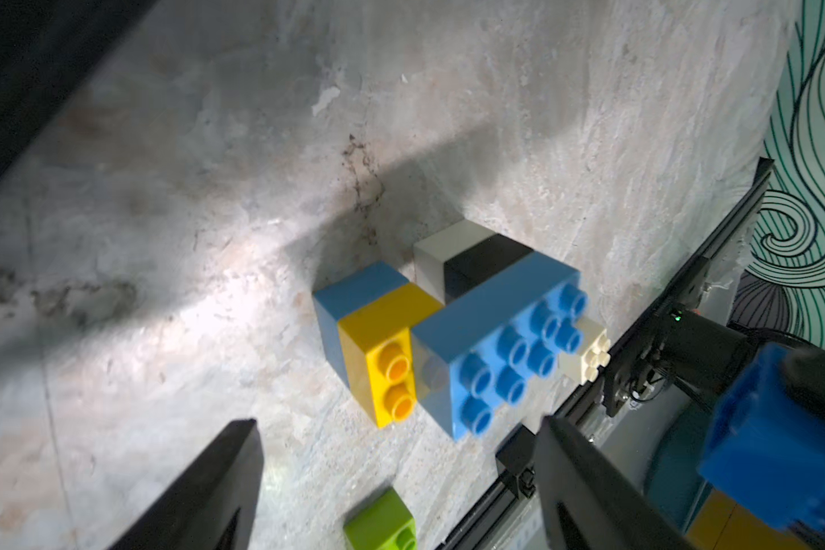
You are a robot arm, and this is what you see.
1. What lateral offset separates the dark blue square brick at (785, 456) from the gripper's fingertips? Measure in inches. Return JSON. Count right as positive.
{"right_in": 4.1}
